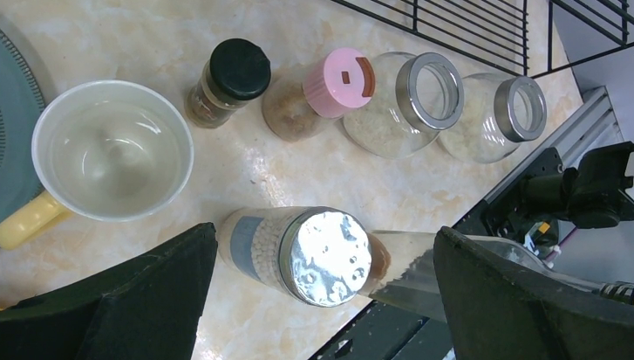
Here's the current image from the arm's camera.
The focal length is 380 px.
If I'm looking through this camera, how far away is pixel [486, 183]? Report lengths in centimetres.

51.0 cm

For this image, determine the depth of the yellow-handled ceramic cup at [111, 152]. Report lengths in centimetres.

29.9 cm

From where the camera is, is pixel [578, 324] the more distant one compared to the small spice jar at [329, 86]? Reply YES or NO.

NO

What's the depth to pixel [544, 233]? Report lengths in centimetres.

55.6 cm

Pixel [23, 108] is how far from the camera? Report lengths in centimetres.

26.1 cm

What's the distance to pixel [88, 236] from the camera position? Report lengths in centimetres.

28.9 cm

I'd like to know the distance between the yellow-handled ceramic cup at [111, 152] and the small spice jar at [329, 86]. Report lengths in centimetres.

18.0 cm

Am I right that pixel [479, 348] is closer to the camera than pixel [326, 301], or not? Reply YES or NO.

YES

